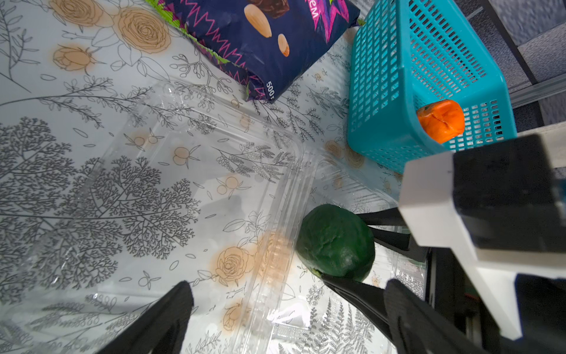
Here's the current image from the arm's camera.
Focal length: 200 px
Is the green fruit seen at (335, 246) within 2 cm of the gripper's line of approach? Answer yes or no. no
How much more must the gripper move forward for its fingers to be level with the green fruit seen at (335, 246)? 5.6 cm
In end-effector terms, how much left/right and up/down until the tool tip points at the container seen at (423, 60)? right by 24.9 cm, up by 10.0 cm
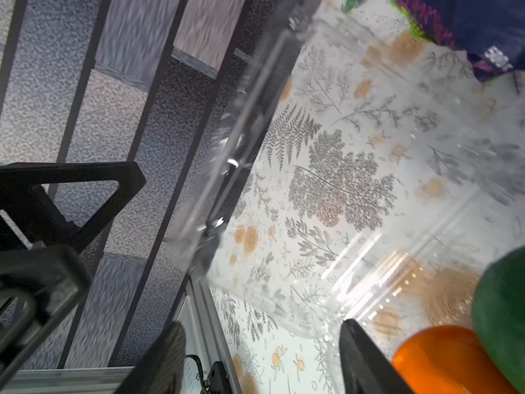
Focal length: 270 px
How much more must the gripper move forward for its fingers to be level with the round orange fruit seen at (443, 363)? 1.5 cm
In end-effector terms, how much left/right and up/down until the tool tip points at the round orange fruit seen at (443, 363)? right by 8.5 cm, down by 3.9 cm
